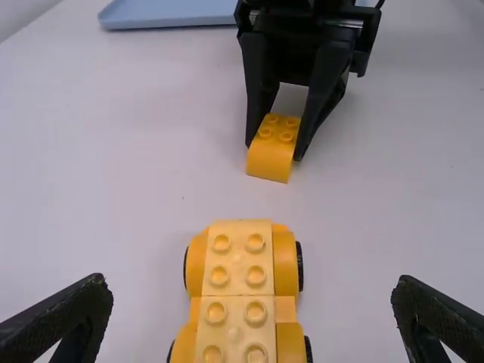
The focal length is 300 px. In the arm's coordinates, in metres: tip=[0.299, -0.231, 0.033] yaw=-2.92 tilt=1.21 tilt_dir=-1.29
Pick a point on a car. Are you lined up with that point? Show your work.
Car: at (237, 262)
Where the gripper would land if it went straight down: (261, 324)
Error right in the image ≈ -0.009 m
Error up in the image ≈ 0.028 m
Image right, in the arm's axes = (cos(yaw), sin(yaw)) = (cos(-2.92), sin(-2.92)) = (-0.976, -0.220)
Image up, in the arm's axes = (-sin(yaw), cos(yaw)) = (0.220, -0.976)
Move = error right · image right + error up · image up = -0.009 · (-0.976, -0.220) + 0.028 · (0.220, -0.976) = (0.015, -0.025) m
New position = tip + move = (0.299, -0.231) + (0.015, -0.025) = (0.314, -0.256) m
Length of the move = √(0.015² + (-0.025)²) = 0.029 m
Lined up (within 0.02 m)? 0.029 ≥ 0.02, so no
